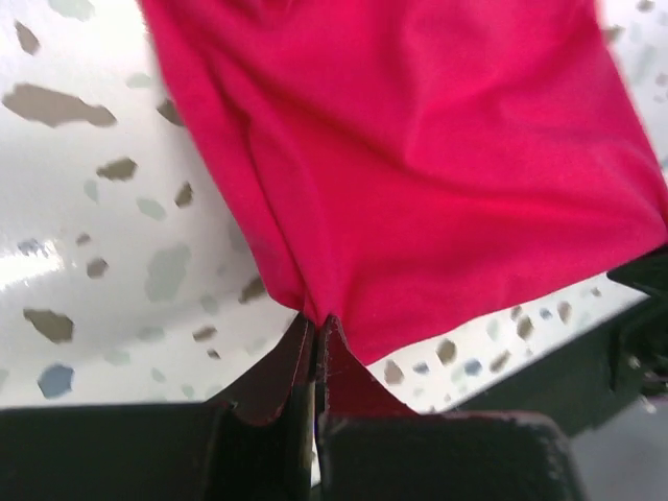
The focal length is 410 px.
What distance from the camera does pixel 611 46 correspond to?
237 millimetres

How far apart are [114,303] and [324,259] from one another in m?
0.09

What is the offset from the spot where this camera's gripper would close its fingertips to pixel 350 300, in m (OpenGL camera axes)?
(0.012, 0.005, -0.023)

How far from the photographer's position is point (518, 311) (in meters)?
0.28

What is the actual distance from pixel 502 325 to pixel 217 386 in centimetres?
19.0

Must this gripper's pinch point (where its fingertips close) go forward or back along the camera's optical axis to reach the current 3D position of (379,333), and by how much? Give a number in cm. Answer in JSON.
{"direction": "forward", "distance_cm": 2.6}

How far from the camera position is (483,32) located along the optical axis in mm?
185

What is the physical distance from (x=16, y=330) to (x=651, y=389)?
51.4 centimetres

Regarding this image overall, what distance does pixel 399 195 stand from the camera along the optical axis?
0.18 m

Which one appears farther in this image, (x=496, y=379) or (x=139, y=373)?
(x=496, y=379)

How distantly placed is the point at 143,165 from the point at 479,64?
0.497 feet

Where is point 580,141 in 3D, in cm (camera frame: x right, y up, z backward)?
(11.2, 5.3, -18.8)

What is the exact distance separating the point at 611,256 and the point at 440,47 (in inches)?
4.80

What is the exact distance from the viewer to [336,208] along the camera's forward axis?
0.17m

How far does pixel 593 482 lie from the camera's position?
0.42m

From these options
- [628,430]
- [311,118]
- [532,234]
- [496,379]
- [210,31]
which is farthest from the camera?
[628,430]

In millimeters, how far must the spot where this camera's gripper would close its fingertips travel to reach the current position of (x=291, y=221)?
40

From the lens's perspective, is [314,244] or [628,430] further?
[628,430]

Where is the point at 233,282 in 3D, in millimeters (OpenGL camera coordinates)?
(-49, -13, -184)

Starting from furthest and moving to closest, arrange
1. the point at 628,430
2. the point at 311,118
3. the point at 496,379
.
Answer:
1. the point at 628,430
2. the point at 496,379
3. the point at 311,118

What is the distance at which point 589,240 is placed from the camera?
0.610 ft

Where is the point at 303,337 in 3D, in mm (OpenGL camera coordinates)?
(-11, -23, -114)

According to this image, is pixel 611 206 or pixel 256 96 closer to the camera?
pixel 256 96

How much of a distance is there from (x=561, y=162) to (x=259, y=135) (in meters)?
0.14

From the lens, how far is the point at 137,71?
143 millimetres

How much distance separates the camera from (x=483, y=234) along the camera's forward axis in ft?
0.61

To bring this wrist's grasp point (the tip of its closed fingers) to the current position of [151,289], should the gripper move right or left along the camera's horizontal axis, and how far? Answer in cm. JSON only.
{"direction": "left", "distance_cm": 7.1}
